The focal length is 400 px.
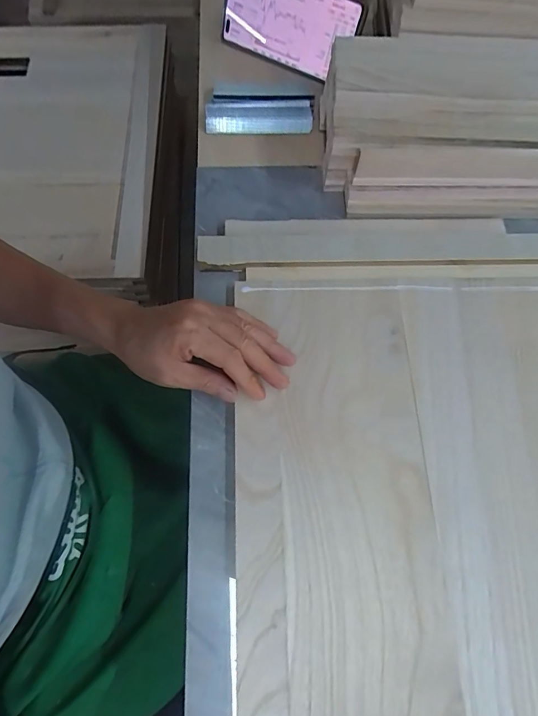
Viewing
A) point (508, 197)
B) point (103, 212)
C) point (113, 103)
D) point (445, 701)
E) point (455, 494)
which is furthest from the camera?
point (113, 103)

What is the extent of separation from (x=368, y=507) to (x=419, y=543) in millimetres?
44

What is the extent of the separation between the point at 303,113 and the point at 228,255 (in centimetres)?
20.7

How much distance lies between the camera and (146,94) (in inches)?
22.98

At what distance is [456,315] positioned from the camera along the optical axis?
1.215ft

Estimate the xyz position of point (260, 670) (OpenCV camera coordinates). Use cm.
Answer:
(-0.6, 21.5, 26.0)

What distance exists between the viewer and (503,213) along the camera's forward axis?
42.4cm

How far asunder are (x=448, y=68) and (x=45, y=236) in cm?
47.1

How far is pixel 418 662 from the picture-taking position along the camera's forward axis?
0.262 metres

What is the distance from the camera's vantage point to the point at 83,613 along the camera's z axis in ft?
0.985

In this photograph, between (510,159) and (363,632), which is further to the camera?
(510,159)

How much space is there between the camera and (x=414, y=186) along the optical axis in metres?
0.409

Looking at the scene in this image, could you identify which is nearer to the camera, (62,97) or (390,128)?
(390,128)

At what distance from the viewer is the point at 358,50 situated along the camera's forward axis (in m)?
0.405

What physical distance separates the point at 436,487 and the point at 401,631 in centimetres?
10.6

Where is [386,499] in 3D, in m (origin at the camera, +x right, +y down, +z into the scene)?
(0.091, 0.112, 0.307)

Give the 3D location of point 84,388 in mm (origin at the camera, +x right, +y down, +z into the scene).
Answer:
(-192, 34, 413)

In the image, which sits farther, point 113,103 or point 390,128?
point 113,103

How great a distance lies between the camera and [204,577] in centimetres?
28.7

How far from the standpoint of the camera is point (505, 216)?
0.425 metres

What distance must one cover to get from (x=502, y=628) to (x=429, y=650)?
5.6cm

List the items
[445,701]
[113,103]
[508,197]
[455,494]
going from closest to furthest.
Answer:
[445,701] → [455,494] → [508,197] → [113,103]

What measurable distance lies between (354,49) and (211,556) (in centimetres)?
47.3
